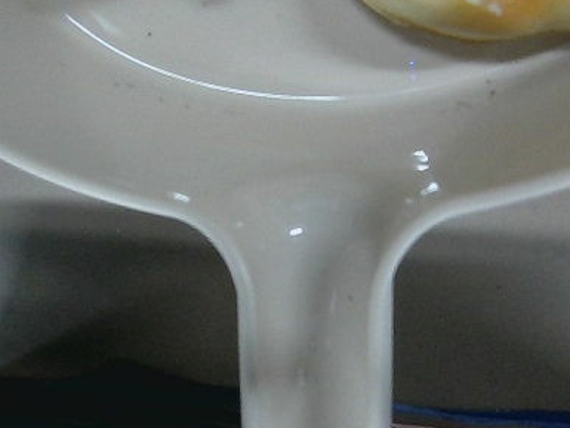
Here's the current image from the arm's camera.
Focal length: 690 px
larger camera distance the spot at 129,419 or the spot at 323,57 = spot at 129,419
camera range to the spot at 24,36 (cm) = 18.5
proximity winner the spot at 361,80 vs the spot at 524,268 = spot at 361,80
